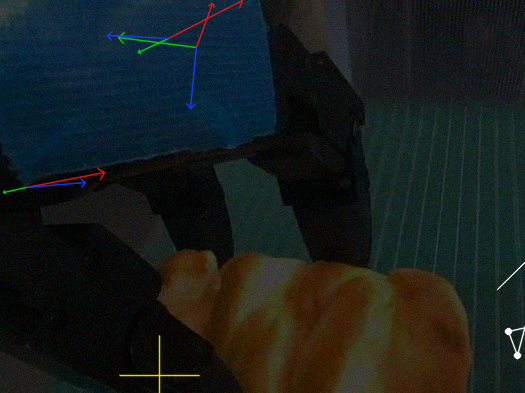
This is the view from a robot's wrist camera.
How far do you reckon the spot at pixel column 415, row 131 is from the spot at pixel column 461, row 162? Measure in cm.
4.9 centimetres
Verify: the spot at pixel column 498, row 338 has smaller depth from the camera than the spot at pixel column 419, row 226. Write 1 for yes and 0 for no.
1
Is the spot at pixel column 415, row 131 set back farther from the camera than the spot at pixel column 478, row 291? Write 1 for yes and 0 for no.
1
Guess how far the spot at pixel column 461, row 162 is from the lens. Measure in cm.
30.2 centimetres
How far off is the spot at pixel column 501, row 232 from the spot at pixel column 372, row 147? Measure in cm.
11.2 centimetres
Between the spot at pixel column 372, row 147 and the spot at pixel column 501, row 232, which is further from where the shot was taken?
The spot at pixel column 372, row 147
